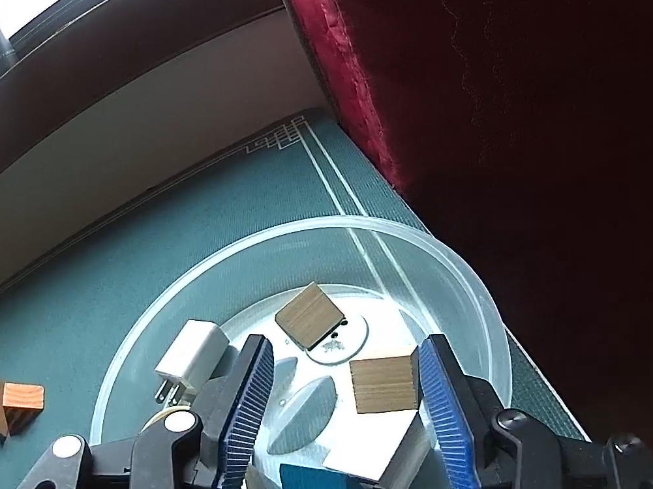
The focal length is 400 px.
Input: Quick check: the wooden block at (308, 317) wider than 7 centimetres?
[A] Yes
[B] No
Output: B
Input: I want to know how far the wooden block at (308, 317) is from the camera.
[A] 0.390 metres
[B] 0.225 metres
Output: B
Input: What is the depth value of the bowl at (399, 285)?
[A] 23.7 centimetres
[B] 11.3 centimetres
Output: A
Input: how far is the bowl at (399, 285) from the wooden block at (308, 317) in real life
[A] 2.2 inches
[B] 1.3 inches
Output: A
